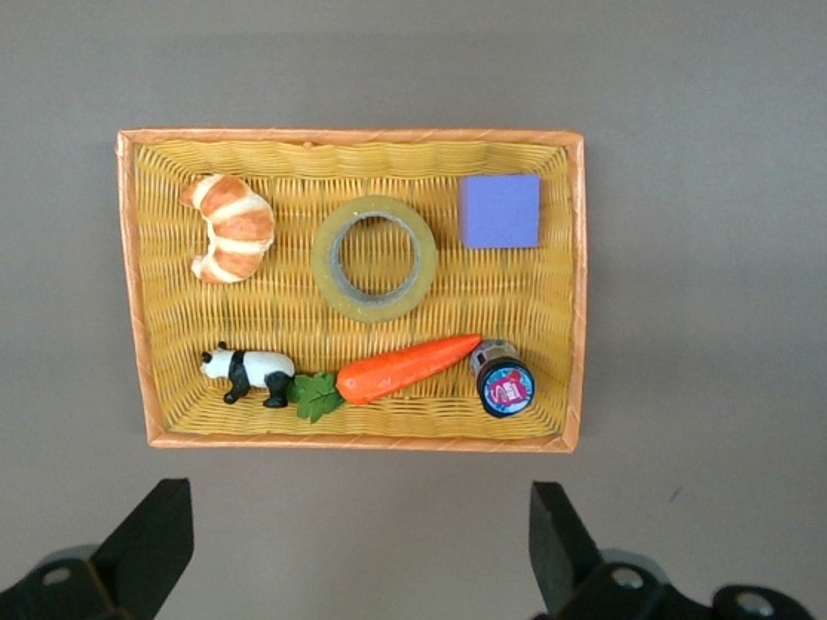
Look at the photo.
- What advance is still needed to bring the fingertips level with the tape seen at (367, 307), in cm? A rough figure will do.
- 35 cm
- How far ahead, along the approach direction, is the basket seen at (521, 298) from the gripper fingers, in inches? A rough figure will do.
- 16 in
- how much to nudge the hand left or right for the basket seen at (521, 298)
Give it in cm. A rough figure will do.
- 13 cm to the right
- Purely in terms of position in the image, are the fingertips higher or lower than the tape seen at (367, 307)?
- lower
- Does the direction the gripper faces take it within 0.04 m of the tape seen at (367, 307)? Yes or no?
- yes
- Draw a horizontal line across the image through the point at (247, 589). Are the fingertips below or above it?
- above
